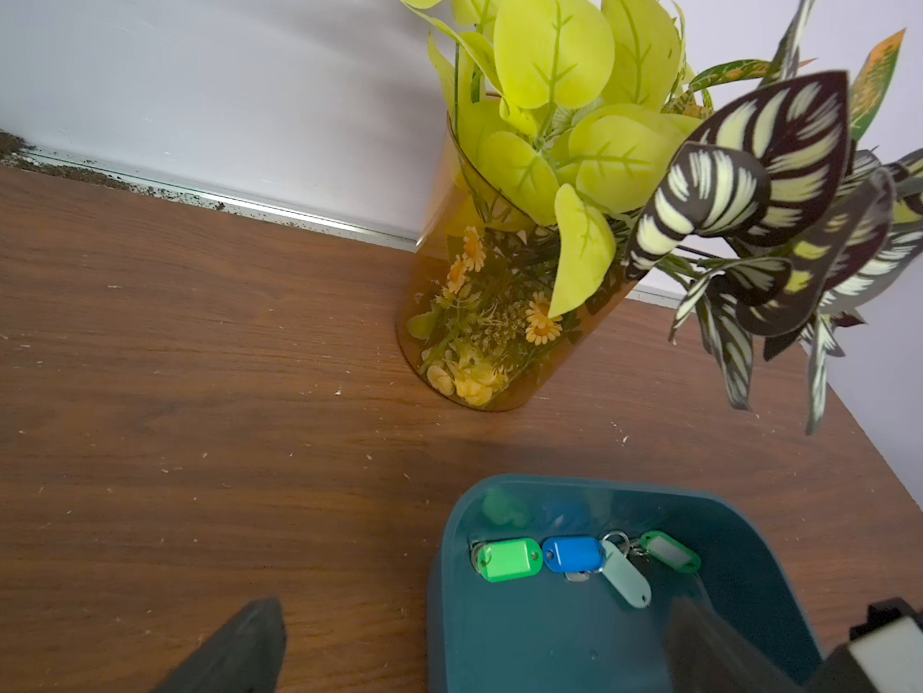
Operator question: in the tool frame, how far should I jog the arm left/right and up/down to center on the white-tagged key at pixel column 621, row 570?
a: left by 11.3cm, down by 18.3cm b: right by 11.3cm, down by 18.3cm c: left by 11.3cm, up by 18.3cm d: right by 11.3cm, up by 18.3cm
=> b
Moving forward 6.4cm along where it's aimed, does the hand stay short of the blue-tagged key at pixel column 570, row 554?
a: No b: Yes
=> b
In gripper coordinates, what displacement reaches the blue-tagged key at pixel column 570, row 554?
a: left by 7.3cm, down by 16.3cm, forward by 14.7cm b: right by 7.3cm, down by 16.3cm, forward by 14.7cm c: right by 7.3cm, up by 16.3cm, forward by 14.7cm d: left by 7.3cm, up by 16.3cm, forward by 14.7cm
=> b
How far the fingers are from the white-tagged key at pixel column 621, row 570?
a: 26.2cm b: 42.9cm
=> a
